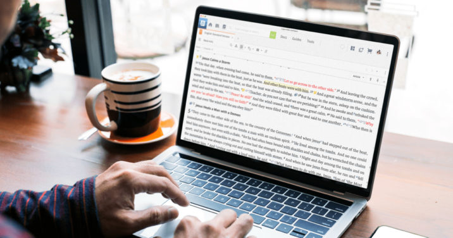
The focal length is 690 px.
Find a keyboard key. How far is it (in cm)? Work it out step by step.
Position in the image: (212, 204)
Edge pixels: (186, 196), (247, 212)
Size in the image = √((247 - 186)² + (212 - 196)²) = 63 px
Physical size ≈ 8.1 cm
Depth = focal length · physical size / size in the image = 690 · 8.1 / 63 = 88.7 cm
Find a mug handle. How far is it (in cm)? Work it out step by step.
Position in the image: (92, 109)
Edge pixels: (92, 88), (102, 130)
Size in the image = √((102 - 92)² + (130 - 88)²) = 43 px
Physical size ≈ 6.3 cm
Depth = focal length · physical size / size in the image = 690 · 6.3 / 43 = 101.1 cm
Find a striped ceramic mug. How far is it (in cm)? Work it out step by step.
Position in the image: (128, 99)
Edge pixels: (116, 134), (141, 62)
Size in the image = √((141 - 116)² + (134 - 62)²) = 76 px
Physical size ≈ 11.4 cm
Depth = focal length · physical size / size in the image = 690 · 11.4 / 76 = 103.5 cm
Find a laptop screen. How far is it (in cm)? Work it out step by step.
Position in the image: (287, 96)
Edge pixels: (190, 71), (378, 121)
Size in the image = √((378 - 190)² + (121 - 71)²) = 195 px
Physical size ≈ 25.7 cm
Depth = focal length · physical size / size in the image = 690 · 25.7 / 195 = 90.9 cm
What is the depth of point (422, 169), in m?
0.965
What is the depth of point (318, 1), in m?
1.204
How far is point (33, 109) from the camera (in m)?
1.149
